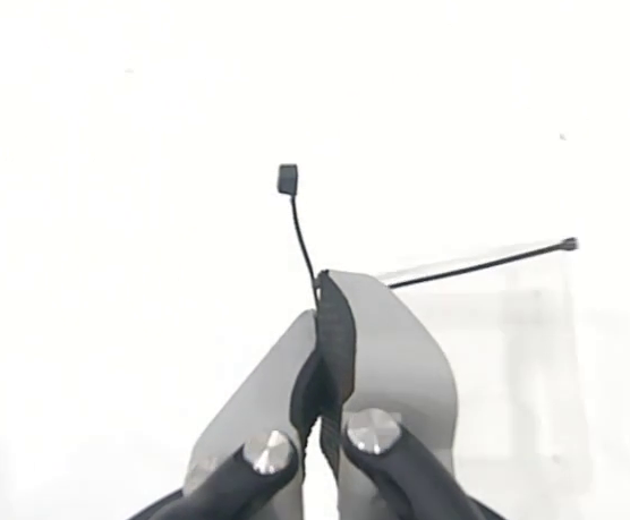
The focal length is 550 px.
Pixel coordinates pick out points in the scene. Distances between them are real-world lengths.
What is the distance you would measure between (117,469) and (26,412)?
0.219ft

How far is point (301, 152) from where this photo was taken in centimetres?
28.0

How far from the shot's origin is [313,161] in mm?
277

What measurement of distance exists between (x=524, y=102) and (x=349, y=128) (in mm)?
87

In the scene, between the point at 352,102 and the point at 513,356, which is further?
the point at 352,102

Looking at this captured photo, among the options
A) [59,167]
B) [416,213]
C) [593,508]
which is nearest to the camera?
[593,508]

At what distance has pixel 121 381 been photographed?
0.271 meters

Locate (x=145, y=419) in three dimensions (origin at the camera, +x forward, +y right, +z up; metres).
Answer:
(0.261, -0.086, -0.084)

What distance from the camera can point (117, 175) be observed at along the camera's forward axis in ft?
1.005

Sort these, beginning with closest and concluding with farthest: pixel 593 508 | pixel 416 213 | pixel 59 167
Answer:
1. pixel 593 508
2. pixel 416 213
3. pixel 59 167

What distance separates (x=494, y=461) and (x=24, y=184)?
1.008 feet

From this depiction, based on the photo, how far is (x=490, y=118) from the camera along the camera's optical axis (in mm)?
258

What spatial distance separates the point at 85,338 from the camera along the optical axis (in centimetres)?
28.4

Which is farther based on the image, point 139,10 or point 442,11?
point 139,10

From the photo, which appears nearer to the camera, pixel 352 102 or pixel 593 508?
pixel 593 508

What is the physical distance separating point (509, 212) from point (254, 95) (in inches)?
6.00

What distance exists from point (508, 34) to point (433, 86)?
0.145 ft

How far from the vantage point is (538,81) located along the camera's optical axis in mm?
257

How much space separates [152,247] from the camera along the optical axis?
0.288 meters

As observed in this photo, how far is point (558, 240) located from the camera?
9.14 inches

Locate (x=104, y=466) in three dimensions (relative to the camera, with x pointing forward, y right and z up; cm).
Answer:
(25.9, -10.8, -10.9)

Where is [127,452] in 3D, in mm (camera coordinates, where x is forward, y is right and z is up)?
(258, -95, -101)

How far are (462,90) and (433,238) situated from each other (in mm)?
79
